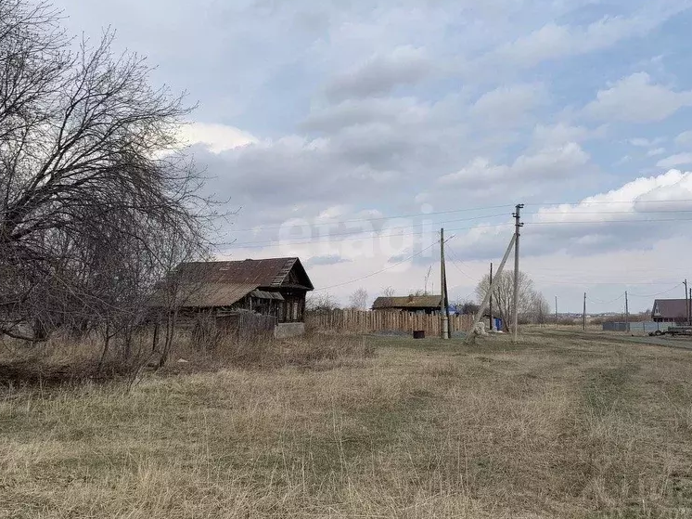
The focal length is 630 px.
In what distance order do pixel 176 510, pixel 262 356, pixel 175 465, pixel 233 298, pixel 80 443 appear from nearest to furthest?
pixel 176 510 < pixel 175 465 < pixel 80 443 < pixel 262 356 < pixel 233 298

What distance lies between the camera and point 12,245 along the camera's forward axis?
38.9ft

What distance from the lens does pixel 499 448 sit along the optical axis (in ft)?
27.0

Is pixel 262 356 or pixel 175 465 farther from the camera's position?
pixel 262 356

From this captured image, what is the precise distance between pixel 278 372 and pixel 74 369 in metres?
5.16

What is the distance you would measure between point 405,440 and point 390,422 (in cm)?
148

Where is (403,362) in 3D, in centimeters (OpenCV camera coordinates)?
(190, 341, 2096)

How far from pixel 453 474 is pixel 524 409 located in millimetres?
4488

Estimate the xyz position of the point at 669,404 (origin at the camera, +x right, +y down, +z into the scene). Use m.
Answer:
(6.37, 2.84, 12.37)

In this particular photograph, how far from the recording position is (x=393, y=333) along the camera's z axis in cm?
4805

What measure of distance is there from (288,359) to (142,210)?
8.92 meters

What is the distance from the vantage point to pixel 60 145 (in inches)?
517

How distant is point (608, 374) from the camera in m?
18.6

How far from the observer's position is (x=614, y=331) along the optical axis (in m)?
79.9

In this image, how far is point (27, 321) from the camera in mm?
12064

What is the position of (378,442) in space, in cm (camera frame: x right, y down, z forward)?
(45, 252, 879)

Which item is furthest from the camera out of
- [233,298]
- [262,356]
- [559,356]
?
[233,298]

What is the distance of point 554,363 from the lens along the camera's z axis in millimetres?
22670

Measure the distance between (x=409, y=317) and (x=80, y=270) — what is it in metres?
39.9

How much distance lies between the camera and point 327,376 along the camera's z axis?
16237mm

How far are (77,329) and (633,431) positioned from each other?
1055cm

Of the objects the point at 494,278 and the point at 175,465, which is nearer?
the point at 175,465

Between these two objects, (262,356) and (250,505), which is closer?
(250,505)
